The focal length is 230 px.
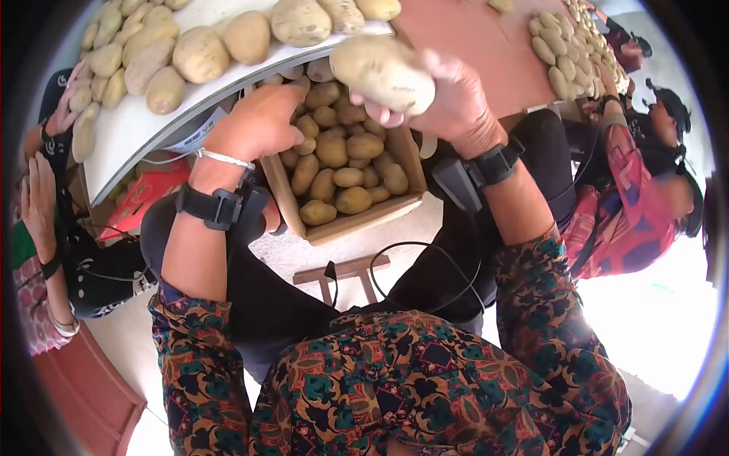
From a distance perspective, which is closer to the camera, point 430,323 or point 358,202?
point 430,323

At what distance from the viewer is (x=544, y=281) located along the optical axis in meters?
0.205

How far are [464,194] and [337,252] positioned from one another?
1.691ft

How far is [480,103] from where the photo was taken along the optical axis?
0.575 feet

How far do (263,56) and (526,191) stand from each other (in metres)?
0.355

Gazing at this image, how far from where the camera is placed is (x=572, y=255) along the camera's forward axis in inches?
18.57

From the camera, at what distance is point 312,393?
0.162 meters

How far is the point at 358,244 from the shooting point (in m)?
0.711

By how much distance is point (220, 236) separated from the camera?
19.9cm

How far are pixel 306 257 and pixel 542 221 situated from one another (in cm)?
62.5

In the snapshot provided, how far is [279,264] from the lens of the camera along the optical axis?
671 mm

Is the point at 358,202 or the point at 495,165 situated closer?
the point at 495,165

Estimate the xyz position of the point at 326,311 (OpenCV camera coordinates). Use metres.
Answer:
(-0.062, 0.128, 0.354)

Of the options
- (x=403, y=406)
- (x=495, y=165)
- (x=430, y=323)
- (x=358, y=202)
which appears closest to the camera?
(x=403, y=406)

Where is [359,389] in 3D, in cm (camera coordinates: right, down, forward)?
(-0.5, 14.2, 17.4)

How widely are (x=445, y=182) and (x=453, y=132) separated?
0.187ft

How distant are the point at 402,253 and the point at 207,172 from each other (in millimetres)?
666

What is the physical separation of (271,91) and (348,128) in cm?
36.7

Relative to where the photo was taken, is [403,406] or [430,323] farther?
[430,323]

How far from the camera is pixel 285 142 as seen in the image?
22.2 cm

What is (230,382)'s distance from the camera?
0.539 feet

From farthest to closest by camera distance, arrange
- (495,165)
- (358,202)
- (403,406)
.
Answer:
(358,202) → (495,165) → (403,406)

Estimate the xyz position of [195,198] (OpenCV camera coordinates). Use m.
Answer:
(-0.142, -0.027, 0.157)
